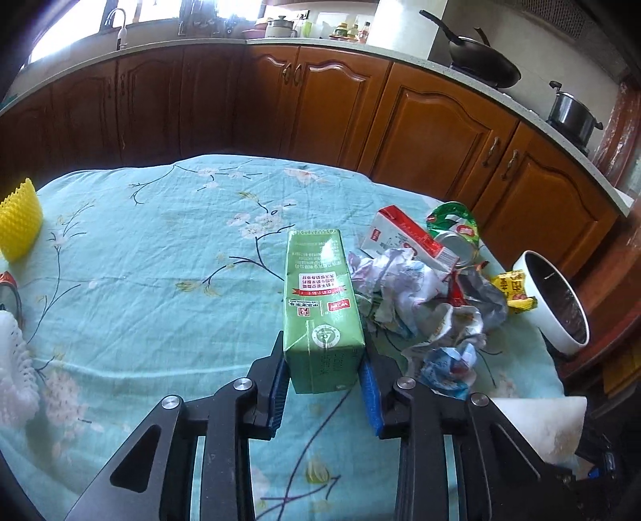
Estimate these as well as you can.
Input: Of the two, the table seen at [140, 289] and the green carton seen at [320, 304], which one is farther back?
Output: The table.
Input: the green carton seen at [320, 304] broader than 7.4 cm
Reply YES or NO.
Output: NO.
